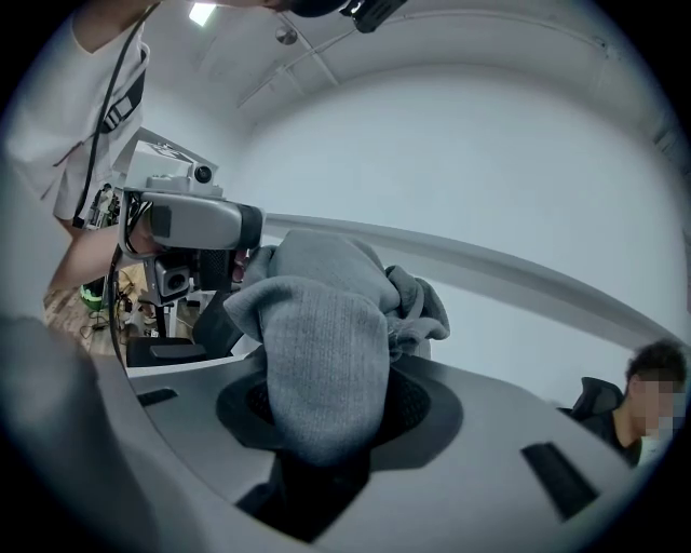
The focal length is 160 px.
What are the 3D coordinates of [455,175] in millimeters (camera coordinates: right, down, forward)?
(476, -425, 563)

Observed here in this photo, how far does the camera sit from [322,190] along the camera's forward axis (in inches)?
35.86

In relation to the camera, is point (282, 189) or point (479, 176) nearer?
point (479, 176)

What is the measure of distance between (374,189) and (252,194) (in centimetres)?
122.4

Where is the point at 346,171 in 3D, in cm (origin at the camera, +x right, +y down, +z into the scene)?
(1.0, -59.5, 85.4)

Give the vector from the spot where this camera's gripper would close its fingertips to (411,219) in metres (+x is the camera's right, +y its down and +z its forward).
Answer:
(0.288, -0.280, 0.529)

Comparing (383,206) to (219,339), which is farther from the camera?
(219,339)

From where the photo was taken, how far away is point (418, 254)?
747mm

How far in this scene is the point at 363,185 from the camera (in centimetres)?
78.5

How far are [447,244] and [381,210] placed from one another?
0.327 metres

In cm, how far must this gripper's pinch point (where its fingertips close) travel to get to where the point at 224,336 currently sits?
106.8

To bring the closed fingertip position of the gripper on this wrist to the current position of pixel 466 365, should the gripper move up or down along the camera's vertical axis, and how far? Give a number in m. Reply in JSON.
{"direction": "down", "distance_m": 0.338}

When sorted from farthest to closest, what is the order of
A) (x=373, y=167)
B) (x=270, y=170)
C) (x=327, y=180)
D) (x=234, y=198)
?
(x=234, y=198) > (x=270, y=170) > (x=327, y=180) > (x=373, y=167)

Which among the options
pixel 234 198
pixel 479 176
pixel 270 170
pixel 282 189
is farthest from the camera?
pixel 234 198

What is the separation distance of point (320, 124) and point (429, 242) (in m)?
1.288

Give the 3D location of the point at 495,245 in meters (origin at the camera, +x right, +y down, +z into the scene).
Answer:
(0.538, -0.102, 0.459)

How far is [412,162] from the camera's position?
668 millimetres

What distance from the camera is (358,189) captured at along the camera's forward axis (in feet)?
2.603

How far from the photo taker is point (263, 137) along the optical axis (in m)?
1.544

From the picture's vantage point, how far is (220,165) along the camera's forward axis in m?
1.740

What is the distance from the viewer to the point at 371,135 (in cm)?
81.2

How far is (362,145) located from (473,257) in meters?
0.867

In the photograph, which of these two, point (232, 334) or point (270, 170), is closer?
point (232, 334)

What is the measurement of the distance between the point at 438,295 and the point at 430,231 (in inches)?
11.30

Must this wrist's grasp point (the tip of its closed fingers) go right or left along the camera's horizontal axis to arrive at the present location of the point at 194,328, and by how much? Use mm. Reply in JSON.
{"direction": "left", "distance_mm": 1046}

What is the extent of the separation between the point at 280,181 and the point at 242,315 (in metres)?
1.385

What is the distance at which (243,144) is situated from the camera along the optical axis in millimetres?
1839
